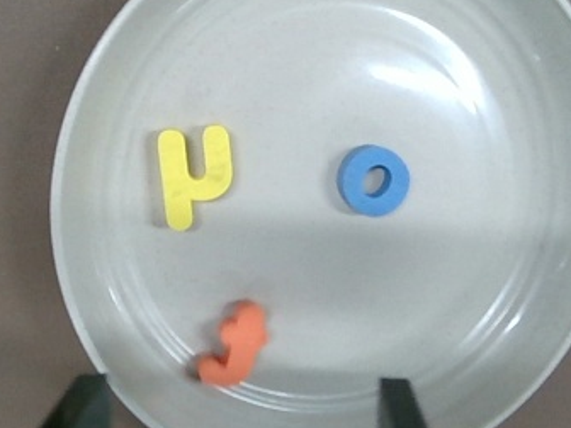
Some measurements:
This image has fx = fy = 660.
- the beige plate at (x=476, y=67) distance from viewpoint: 233 millimeters
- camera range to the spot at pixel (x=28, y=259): 222 millimeters
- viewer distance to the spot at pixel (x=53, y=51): 210 millimeters
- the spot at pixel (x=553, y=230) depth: 248 millimeters
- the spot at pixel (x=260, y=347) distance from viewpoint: 239 millimeters
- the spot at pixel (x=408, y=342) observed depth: 254 millimeters
